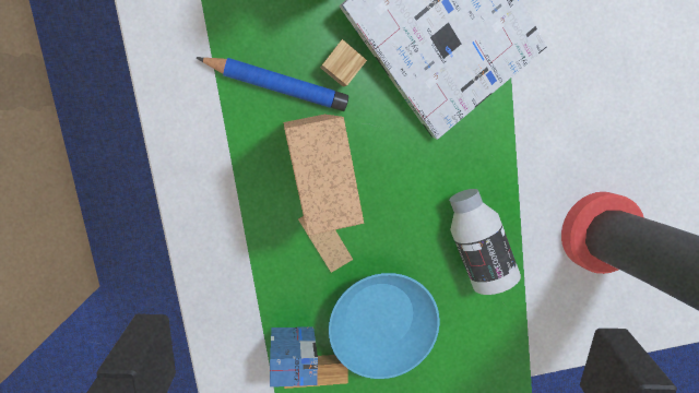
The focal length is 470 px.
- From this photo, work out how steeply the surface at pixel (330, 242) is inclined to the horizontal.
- roughly 0°
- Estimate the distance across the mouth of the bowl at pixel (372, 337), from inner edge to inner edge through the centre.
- roughly 11 centimetres
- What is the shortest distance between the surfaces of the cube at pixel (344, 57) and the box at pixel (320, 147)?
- roughly 3 centimetres
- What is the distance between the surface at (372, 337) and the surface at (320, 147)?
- roughly 27 centimetres
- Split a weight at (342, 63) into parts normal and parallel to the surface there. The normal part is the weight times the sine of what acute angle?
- roughly 90°
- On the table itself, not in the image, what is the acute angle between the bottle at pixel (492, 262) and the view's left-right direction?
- roughly 67°
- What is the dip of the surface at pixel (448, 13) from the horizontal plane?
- roughly 9°
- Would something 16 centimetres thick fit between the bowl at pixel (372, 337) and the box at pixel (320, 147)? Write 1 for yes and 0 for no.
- 0
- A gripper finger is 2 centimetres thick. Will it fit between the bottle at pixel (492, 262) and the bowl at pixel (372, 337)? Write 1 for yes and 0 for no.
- 1
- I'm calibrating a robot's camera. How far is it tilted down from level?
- roughly 77°
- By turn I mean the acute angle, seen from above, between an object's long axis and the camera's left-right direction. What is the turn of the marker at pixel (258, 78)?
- roughly 16°
